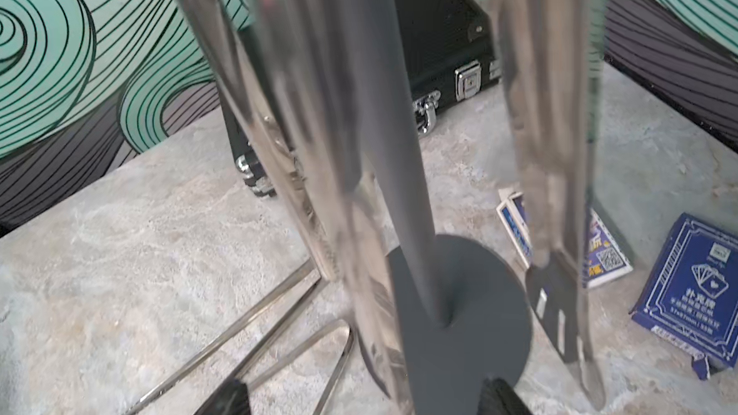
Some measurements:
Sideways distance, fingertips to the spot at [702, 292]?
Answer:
0.255 m right
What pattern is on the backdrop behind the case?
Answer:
It has swirling, wavy black lines over teal, pale and dark areas.
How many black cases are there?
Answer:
There is one black case.
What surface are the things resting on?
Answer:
They are on a light grey, mottled surface that looks like stone.
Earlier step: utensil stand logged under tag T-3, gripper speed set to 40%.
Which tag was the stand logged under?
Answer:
Tag T-3
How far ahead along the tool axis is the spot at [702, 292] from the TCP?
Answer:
0.179 m
